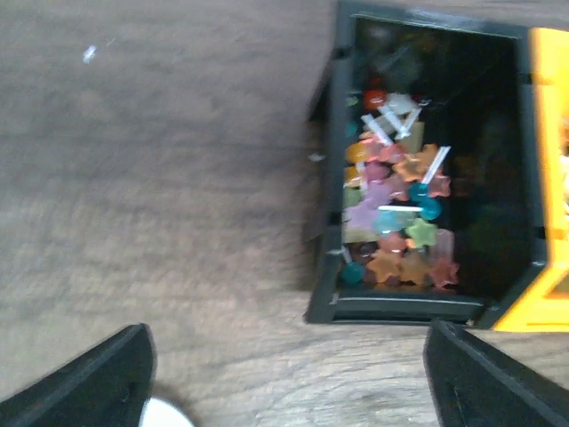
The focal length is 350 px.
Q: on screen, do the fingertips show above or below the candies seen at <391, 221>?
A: Below
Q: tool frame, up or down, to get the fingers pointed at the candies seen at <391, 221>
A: Down
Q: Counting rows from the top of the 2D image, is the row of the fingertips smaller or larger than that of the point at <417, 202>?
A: Larger
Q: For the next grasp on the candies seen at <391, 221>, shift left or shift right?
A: Right
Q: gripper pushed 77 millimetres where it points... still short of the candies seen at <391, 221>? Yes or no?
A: Yes
